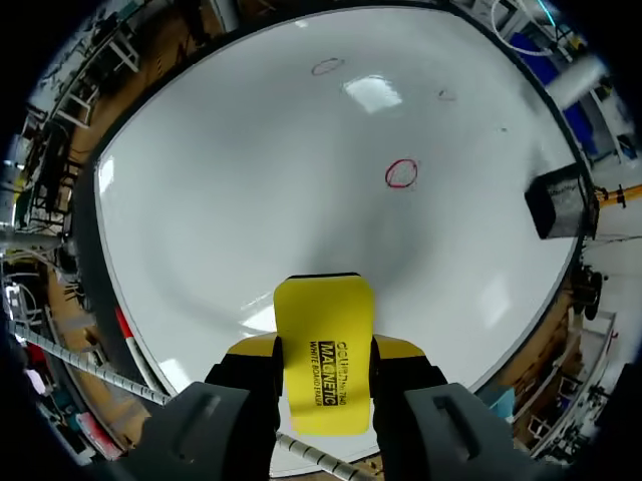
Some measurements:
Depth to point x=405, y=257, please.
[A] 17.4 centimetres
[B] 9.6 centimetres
A
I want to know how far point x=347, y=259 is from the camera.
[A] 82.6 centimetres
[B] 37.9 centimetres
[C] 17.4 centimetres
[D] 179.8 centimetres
C
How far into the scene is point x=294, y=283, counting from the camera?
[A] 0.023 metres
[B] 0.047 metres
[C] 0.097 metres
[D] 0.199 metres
C
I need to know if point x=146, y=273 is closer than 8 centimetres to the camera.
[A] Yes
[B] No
B
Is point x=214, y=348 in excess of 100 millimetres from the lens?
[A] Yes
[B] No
A
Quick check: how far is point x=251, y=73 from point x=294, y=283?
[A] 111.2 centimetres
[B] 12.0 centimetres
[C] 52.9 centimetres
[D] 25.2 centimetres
D
